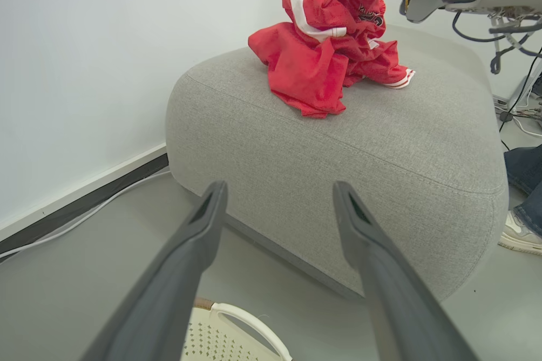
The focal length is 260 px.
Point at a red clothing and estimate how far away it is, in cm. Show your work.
Position in the image: (314, 69)
Opposite edges: (267, 71), (384, 20)
Apparent size = √((384 - 267)² + (71 - 20)²) = 128 px
Physical size ≈ 16.6 cm
Distance = focal length × physical size / apparent size = 260 × 16.6 / 128 = 33.7 cm
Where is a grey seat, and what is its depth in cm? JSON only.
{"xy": [358, 167], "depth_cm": 31.2}
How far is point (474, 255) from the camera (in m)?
0.293
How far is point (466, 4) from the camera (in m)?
0.283
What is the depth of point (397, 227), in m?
0.303
